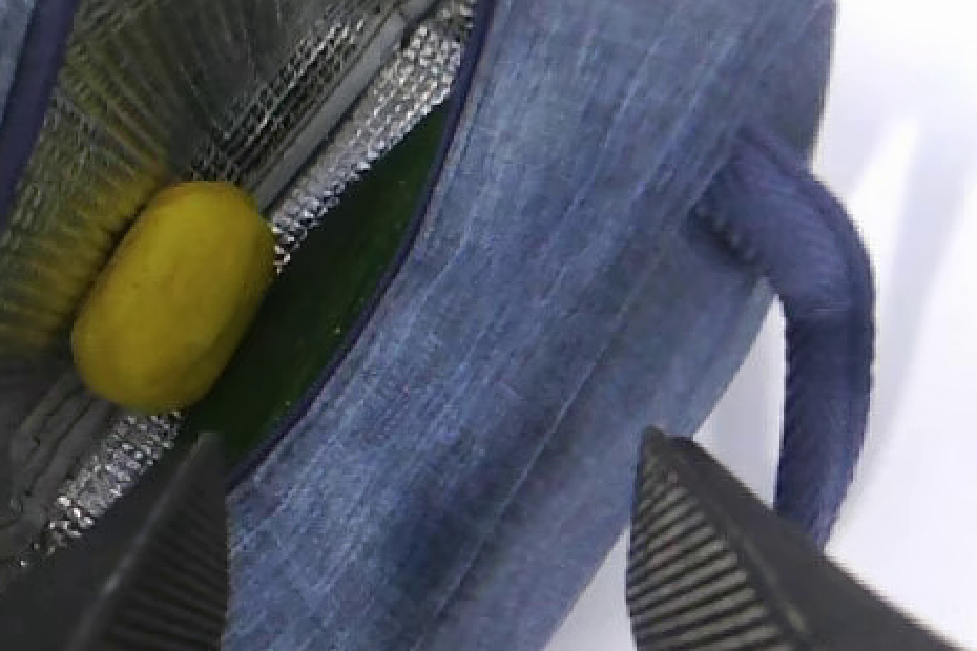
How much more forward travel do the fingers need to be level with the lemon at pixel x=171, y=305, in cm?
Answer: Counting only the direction the gripper points, the lemon at pixel x=171, y=305 is ahead of the jaw tips by 13.7 cm.
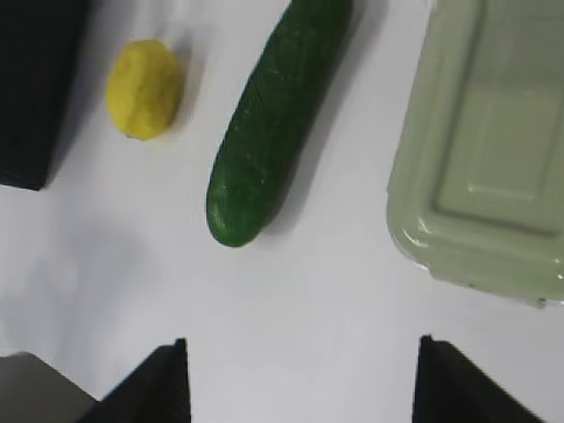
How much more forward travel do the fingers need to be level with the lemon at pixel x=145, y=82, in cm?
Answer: Counting only the direction the gripper points, the lemon at pixel x=145, y=82 is ahead of the jaw tips by 31.2 cm.
